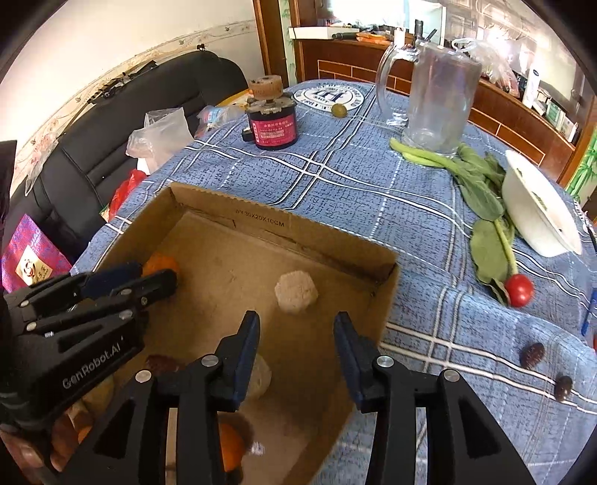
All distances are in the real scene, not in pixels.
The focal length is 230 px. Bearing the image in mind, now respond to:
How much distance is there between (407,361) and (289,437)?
3.50 inches

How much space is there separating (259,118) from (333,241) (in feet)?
0.586

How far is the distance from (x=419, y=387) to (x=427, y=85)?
27.1cm

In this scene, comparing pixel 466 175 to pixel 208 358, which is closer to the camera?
pixel 208 358

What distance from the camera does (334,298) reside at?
0.500ft

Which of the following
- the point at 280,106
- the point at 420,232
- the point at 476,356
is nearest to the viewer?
the point at 476,356

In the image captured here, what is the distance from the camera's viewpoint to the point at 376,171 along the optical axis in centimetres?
21.7

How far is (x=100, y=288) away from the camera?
0.118 m

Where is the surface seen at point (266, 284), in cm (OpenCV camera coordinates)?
(-2.1, 1.9, 16.2)

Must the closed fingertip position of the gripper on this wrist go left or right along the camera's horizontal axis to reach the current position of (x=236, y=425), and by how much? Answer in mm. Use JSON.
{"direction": "left", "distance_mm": 38}

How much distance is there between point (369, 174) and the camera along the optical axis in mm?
215

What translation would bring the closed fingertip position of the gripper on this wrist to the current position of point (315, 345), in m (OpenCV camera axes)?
(0.012, 0.019, 0.008)

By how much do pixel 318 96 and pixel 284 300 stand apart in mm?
356

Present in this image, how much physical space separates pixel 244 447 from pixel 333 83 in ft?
1.800

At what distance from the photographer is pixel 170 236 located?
0.197m

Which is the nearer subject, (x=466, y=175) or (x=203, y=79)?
(x=466, y=175)

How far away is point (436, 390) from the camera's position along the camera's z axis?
6.2cm

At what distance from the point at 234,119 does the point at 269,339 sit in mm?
322

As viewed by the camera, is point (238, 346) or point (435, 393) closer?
point (435, 393)

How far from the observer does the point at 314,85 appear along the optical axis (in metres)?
0.362

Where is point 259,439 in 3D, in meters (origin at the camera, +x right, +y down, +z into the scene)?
(-0.022, 0.112, 0.106)

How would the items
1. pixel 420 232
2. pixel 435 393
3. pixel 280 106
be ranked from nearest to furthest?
pixel 435 393, pixel 420 232, pixel 280 106

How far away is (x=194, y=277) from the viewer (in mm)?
170

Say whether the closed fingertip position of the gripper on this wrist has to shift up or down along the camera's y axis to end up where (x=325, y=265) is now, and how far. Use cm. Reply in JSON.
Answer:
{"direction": "up", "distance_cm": 3.0}

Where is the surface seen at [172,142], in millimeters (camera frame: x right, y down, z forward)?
(-345, -323, 521)

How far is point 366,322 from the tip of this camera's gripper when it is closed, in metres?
0.046

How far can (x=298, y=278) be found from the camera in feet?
0.474
